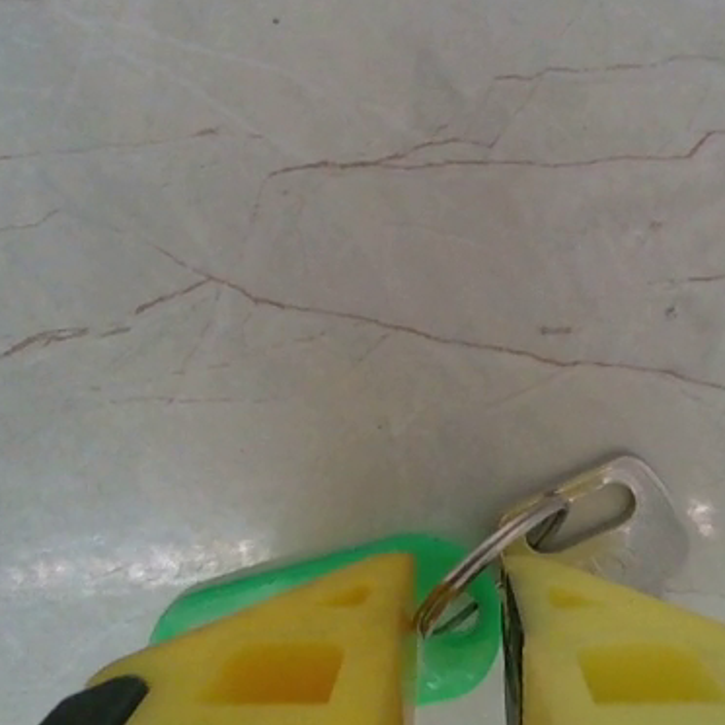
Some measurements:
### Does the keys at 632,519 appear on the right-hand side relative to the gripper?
yes

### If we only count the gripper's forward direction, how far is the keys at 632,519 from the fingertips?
approximately 10 mm

